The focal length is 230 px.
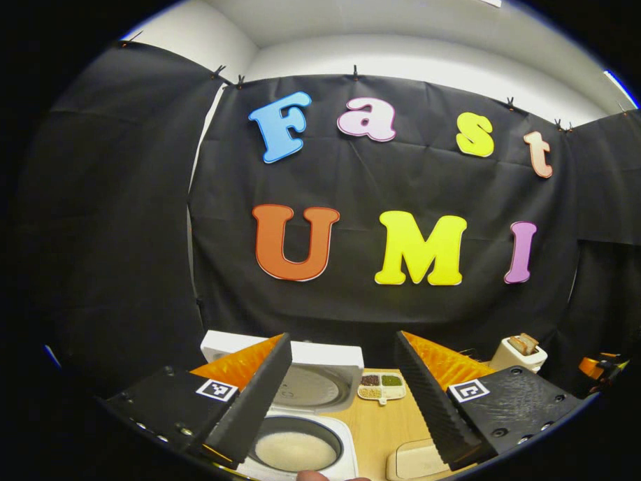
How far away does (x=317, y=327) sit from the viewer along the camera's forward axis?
77.6 centimetres

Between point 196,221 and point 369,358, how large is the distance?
0.919m

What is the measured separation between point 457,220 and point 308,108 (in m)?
0.774

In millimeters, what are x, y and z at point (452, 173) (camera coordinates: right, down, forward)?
(480, -286, 688)

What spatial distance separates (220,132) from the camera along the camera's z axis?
79.3cm

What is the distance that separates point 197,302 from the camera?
831mm

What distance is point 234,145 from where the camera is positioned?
0.804 metres

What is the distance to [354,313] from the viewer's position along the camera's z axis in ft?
2.503

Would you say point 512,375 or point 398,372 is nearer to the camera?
point 512,375

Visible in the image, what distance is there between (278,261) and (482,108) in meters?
1.153

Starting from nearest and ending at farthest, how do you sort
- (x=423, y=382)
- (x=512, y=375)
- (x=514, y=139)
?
(x=512, y=375)
(x=423, y=382)
(x=514, y=139)

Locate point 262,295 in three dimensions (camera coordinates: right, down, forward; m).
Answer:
(-0.225, 0.233, 0.806)

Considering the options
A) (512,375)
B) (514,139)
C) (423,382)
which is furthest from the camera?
(514,139)

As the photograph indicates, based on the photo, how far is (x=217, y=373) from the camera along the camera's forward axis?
0.084 m

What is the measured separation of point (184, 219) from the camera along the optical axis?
0.773 meters

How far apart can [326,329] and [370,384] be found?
0.288 metres

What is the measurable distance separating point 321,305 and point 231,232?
1.494 feet

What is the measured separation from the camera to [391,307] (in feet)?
2.457

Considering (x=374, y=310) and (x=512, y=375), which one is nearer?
(x=512, y=375)

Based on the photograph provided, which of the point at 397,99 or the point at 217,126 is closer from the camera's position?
the point at 397,99

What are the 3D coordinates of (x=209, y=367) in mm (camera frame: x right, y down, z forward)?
(-61, 74, 88)

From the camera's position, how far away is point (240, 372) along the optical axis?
0.292 ft

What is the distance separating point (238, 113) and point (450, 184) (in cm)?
94.6
